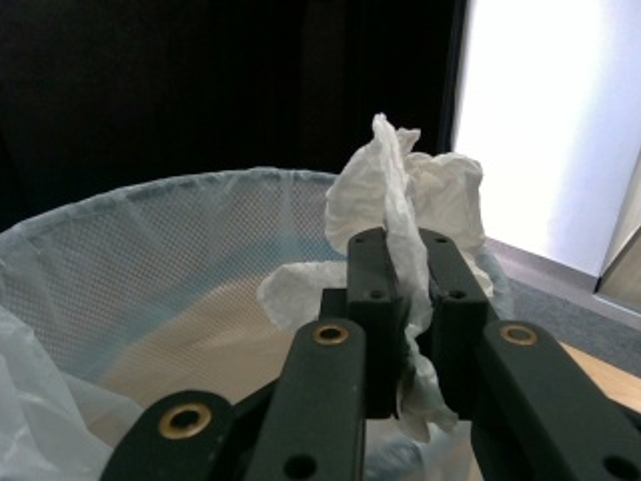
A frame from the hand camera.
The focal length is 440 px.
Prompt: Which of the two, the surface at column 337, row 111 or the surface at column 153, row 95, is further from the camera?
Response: The surface at column 337, row 111

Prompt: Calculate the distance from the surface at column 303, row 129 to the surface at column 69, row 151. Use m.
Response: 0.70 m

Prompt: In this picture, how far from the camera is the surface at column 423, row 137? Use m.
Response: 1.46 m

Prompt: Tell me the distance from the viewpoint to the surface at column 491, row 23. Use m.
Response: 1.51 m

